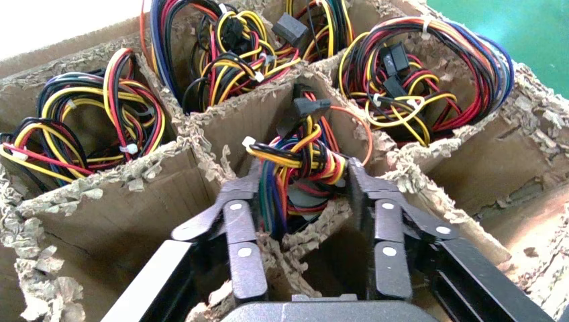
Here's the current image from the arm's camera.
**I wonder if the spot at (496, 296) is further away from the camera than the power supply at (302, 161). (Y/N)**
N

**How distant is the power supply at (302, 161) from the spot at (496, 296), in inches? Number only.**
3.3

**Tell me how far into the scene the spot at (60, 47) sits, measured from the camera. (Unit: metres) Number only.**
0.173

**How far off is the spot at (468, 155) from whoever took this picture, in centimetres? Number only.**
23.6

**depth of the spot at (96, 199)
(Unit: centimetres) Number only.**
15.4

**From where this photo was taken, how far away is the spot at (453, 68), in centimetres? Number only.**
21.3

